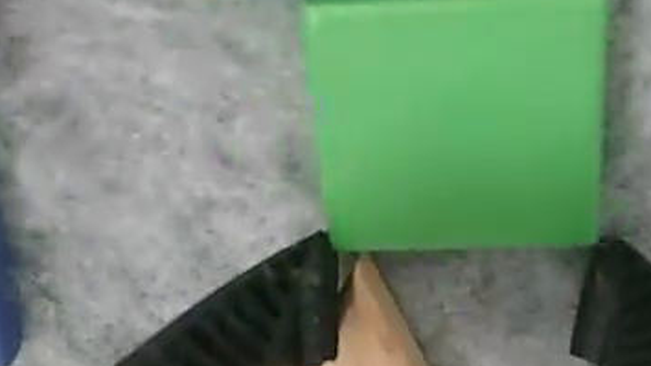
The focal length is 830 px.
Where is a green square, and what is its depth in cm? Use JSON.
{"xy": [458, 87], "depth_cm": 10.1}
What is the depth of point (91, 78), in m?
0.11
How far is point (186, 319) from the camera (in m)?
0.10
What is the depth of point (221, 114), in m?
0.11
